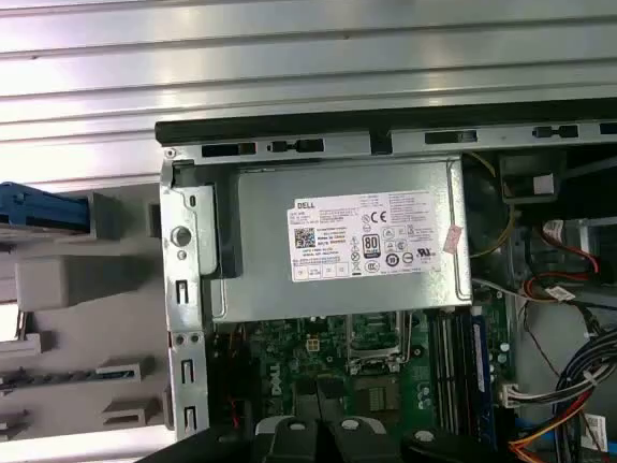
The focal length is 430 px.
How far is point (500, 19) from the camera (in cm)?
39.3
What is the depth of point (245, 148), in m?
0.212
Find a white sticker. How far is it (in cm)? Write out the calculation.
Pixel: (369, 234)
Endpoints: (288, 241), (436, 229)
Span in pixels = sqrt((436 - 288)^2 + (241 - 229)^2) = 148 px
Real span ≈ 7.7 cm
Distance from the camera = focal length * real span / span in pixels = 430 * 7.7 / 148 = 22.4 cm
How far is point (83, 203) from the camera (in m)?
0.329
